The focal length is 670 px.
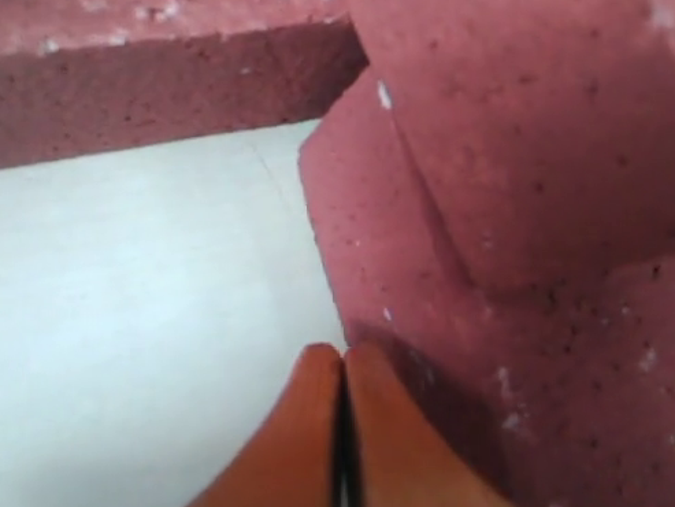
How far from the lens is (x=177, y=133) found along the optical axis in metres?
0.135

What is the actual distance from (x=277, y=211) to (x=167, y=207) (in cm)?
2.3

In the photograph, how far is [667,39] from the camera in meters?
0.062

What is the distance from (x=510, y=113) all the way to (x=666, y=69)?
20 mm

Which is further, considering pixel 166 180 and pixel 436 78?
pixel 166 180

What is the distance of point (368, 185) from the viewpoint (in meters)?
0.116

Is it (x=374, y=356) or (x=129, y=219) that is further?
(x=129, y=219)

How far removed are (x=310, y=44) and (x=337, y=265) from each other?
0.046 m

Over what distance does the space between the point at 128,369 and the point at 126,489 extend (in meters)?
0.021

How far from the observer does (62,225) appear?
0.130m

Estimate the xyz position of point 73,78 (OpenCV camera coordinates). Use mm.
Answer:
(-38, -25, 95)

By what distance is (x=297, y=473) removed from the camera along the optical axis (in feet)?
0.257

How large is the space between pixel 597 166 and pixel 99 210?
0.317ft

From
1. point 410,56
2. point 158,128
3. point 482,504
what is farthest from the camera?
point 158,128

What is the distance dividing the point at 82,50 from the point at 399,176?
4.9 centimetres

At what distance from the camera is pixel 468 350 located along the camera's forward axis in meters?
0.098

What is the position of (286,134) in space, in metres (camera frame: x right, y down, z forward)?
(-0.011, -0.027, 0.150)

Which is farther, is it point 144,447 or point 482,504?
point 144,447

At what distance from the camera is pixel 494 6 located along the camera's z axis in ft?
0.253

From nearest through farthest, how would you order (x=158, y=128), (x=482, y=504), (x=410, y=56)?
(x=482, y=504)
(x=410, y=56)
(x=158, y=128)

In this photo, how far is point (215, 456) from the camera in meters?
0.132

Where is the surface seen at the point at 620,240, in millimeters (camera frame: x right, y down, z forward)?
(31, -1, 73)

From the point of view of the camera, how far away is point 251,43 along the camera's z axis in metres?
0.100
